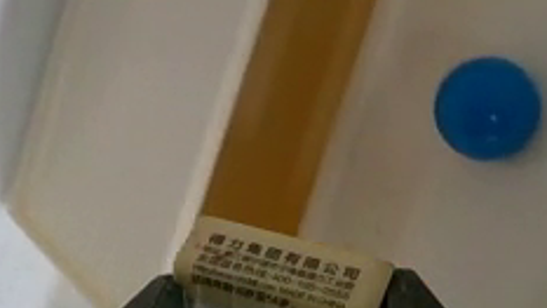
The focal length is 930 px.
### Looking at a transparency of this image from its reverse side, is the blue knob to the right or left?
Left.

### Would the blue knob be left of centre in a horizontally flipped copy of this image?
Yes.

